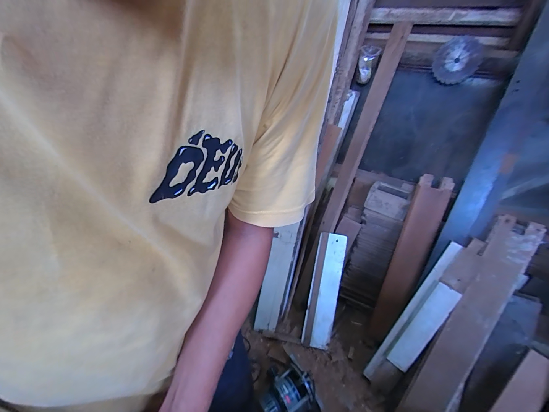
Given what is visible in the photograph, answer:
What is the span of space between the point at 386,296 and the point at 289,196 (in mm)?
1228

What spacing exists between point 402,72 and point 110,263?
1.411m

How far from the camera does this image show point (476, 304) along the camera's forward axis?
2.877 feet

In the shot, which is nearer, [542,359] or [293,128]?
[293,128]

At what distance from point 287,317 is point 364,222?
686mm

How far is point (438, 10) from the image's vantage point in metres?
1.085

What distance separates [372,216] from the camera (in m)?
1.232

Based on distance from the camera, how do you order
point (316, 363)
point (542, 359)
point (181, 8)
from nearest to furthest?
point (181, 8) → point (542, 359) → point (316, 363)

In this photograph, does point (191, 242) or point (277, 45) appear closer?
point (277, 45)

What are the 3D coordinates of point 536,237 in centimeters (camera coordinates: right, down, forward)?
(87.7, 10.6, 79.9)

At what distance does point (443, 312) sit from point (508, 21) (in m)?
1.203

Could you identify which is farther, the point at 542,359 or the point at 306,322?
the point at 306,322

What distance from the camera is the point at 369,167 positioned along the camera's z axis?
1.381 metres

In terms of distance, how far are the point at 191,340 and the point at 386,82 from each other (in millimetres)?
1268

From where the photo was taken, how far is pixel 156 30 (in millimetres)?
133

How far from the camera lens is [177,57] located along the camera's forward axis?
0.462 feet

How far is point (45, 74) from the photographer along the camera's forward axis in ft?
0.376

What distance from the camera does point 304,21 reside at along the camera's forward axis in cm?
17.6

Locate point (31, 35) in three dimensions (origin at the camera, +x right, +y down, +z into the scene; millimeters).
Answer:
(-111, -78, 110)

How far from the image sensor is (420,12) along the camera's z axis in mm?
1113

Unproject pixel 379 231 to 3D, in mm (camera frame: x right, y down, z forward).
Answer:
(534, 131, 1215)

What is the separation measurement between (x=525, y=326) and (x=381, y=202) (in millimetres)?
669

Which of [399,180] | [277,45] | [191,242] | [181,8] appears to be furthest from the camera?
[399,180]
